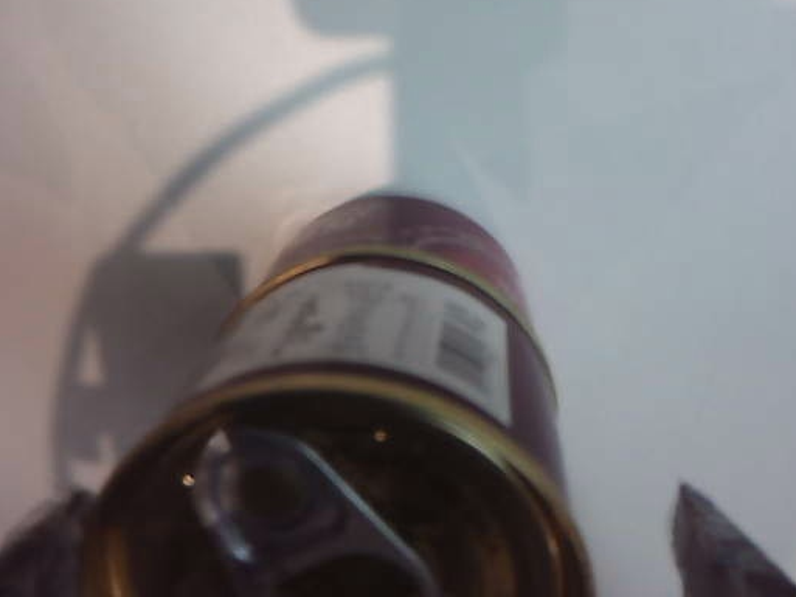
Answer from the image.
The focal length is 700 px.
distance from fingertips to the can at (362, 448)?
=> 2.4 cm
